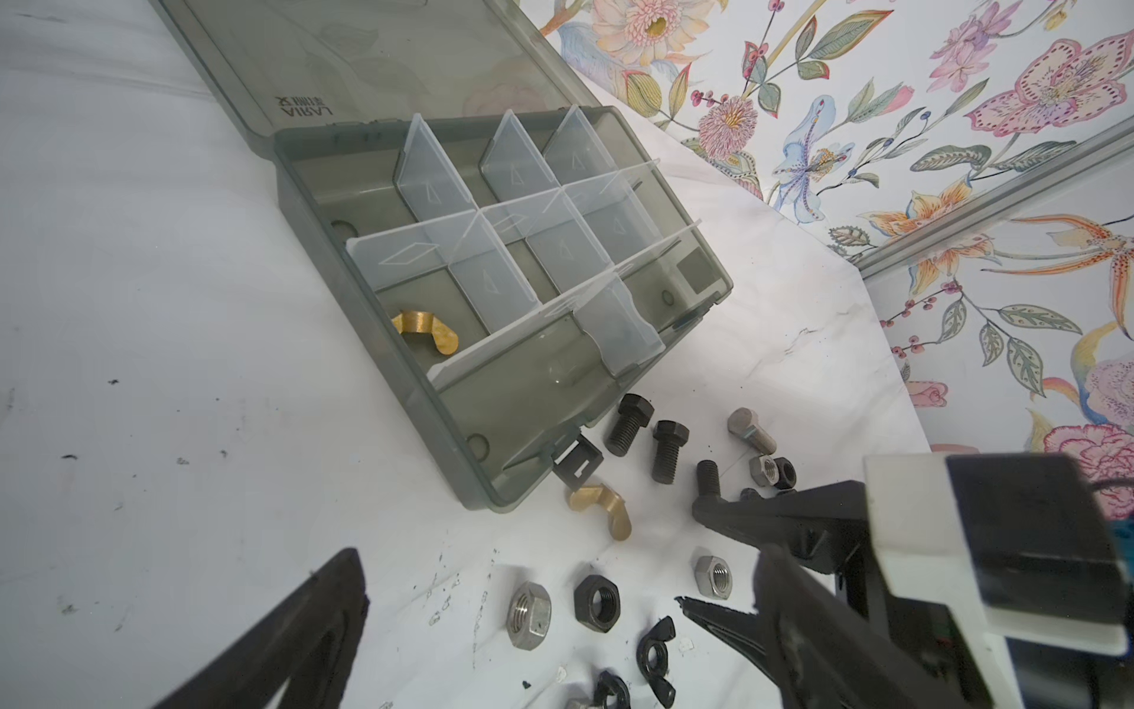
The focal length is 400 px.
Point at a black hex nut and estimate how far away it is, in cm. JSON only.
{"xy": [600, 618], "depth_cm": 22.5}
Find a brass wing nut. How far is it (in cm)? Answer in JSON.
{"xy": [411, 321], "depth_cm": 22.0}
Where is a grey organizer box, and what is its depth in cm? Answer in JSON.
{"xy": [549, 223], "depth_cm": 28.7}
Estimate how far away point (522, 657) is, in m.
0.20
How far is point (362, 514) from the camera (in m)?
0.19
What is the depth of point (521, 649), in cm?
20.4
